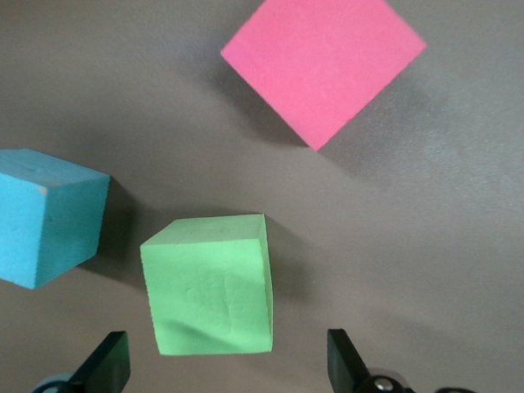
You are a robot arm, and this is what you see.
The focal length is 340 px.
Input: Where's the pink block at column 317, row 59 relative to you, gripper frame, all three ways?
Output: 38 millimeters right, 124 millimeters up and 14 millimeters back, gripper frame.
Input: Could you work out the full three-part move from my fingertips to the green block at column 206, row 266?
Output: To get to the green block at column 206, row 266: 11 millimeters left, 34 millimeters up and 0 millimeters forward.
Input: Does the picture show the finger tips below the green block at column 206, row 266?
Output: Yes.
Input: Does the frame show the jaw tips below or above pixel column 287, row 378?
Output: The jaw tips appear above pixel column 287, row 378 in the frame.
